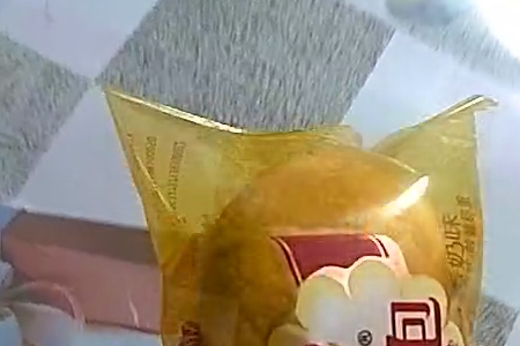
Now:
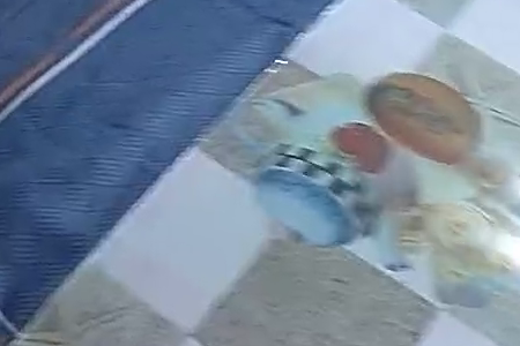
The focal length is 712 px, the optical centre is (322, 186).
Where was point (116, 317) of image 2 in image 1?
[5, 76]
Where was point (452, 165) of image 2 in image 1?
out of view
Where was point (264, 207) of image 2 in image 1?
out of view
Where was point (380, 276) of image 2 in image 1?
out of view
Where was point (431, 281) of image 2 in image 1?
out of view
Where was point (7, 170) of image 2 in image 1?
out of view
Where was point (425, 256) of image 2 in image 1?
out of view
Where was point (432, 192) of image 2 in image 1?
out of view
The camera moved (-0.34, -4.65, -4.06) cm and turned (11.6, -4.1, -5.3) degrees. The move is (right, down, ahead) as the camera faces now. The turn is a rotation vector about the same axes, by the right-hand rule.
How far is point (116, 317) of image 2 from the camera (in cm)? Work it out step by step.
In image 1: (5, 76)
Lens distortion: too large to triangulate
Depth ≈ 24.1 cm
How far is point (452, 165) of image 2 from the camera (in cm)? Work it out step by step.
In image 1: out of view, so can't triangulate
Depth ≈ 28.6 cm
